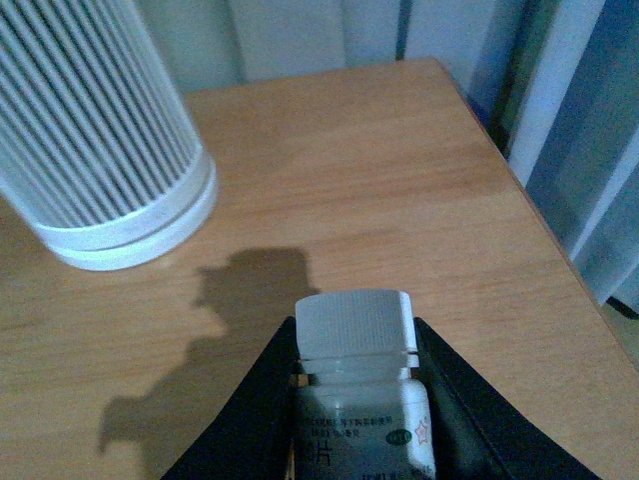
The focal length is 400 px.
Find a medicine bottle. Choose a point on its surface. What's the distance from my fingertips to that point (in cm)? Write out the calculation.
Where the fingertips would meet: pixel (350, 334), depth ~ 10.0 cm
Medicine bottle: pixel (362, 412), depth ~ 7.3 cm
Forward = object depth - fingertip depth = 7.3 - 10.0 = -2.7 cm
Right of the fingertips ~ 0.0 cm
Down from the fingertips ~ 0.8 cm
Distance = sqrt(forward**2 + right**2 + down**2) = sqrt((-2.7)**2 + 0.0**2 + 0.8**2) = 2.8 cm
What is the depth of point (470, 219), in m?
0.23
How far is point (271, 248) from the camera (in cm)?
22.5
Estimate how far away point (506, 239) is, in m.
0.22
